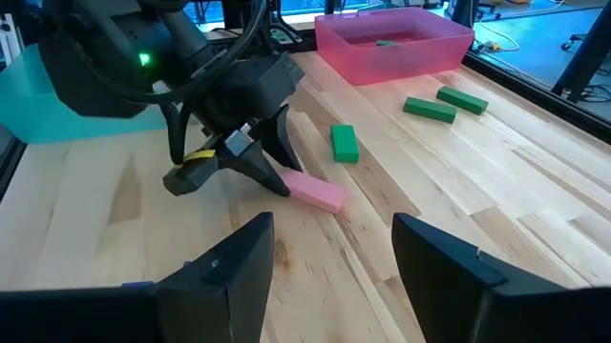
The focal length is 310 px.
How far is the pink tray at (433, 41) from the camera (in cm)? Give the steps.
Physical size ≈ 28.5 cm
Edges: (318, 52), (473, 37)
Apparent size = √((473 - 318)² + (52 - 37)²) = 156 px
Depth = focal length × physical size / apparent size = 310 × 28.5 / 156 = 56.6 cm
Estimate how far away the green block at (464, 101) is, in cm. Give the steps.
Physical size ≈ 7.6 cm
Edges: (438, 91), (485, 109)
Apparent size = √((485 - 438)² + (109 - 91)²) = 50 px
Depth = focal length × physical size / apparent size = 310 × 7.6 / 50 = 47.1 cm
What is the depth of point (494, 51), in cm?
307.8
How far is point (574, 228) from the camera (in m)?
0.312
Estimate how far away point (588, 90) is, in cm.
246.8
